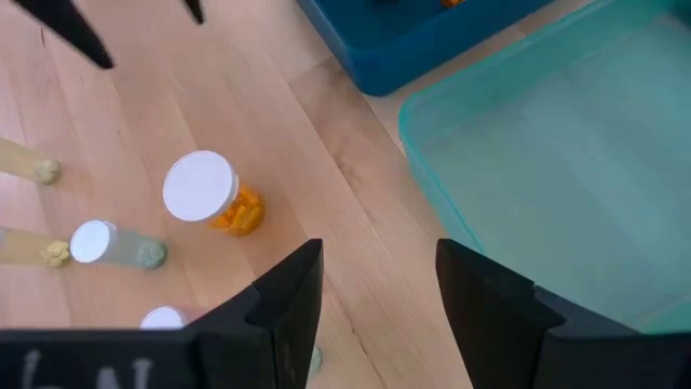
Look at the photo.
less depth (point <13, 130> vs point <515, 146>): point <515, 146>
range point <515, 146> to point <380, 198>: 10.5 cm
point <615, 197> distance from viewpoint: 23.2 cm
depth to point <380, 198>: 25.3 cm
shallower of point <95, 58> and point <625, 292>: point <95, 58>
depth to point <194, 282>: 25.2 cm
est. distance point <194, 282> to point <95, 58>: 15.4 cm
